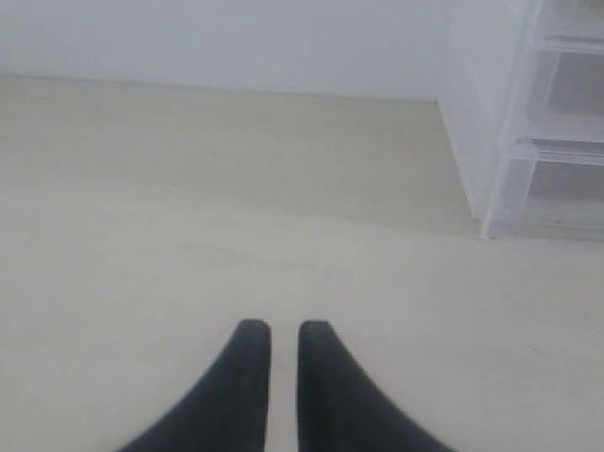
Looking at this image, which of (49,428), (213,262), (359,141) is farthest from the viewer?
(359,141)

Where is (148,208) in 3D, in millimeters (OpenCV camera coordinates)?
(-120, -14, 472)

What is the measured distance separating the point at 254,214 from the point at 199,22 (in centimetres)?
25.6

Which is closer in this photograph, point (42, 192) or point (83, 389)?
point (83, 389)

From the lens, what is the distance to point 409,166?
1.780 feet

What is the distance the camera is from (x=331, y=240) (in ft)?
1.47

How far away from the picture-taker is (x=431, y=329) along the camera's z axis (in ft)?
1.22

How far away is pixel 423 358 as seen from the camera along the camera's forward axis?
35.2 cm

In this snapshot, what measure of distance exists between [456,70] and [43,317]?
41.2 centimetres

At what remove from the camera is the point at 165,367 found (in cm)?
33.8

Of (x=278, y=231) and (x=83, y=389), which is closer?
(x=83, y=389)

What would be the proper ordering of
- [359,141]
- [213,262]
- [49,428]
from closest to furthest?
[49,428]
[213,262]
[359,141]

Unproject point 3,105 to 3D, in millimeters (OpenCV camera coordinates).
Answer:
(-307, -125, 623)

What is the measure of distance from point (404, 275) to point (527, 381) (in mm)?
106

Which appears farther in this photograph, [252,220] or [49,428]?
[252,220]

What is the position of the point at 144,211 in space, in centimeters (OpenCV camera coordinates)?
(-12.2, -1.1, 46.8)

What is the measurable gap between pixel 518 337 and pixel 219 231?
0.22 metres

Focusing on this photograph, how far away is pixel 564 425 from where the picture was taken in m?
0.32

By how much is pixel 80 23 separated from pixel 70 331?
1.289 ft

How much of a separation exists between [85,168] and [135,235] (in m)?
0.12

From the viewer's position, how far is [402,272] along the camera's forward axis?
0.42 metres

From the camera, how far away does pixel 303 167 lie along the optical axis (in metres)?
0.54

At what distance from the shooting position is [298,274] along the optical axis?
1.350ft
